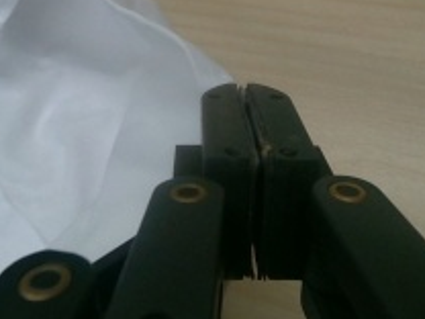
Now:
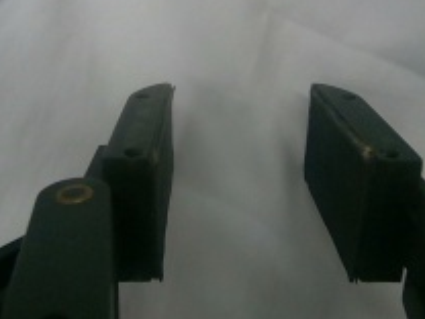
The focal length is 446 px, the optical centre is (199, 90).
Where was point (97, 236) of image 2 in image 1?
on the gripper
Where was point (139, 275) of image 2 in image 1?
on the gripper
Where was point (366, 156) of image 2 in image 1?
on the gripper
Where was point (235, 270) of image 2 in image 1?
out of view
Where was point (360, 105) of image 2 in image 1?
on the gripper
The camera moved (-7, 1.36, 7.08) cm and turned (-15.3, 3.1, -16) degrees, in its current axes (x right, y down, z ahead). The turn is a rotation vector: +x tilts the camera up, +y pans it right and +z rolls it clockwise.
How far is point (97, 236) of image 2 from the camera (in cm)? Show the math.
In image 1: it moves with the camera, so can't triangulate
Estimated depth ≈ 6.0 cm
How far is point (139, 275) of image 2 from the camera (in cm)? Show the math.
In image 1: it moves with the camera, so can't triangulate
Estimated depth ≈ 7.5 cm
